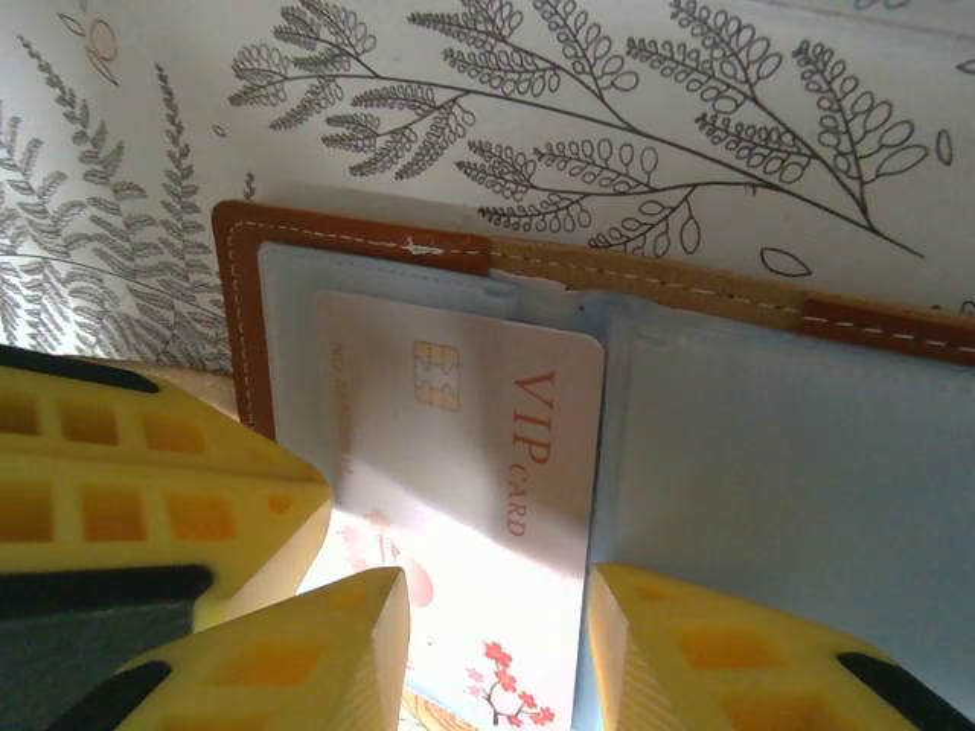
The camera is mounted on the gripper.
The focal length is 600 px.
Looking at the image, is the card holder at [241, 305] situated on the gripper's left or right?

left

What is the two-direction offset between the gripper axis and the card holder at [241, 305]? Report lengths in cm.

left 5.0, up 3.3

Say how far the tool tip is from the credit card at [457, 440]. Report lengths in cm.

2.5

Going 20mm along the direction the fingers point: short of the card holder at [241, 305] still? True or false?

true

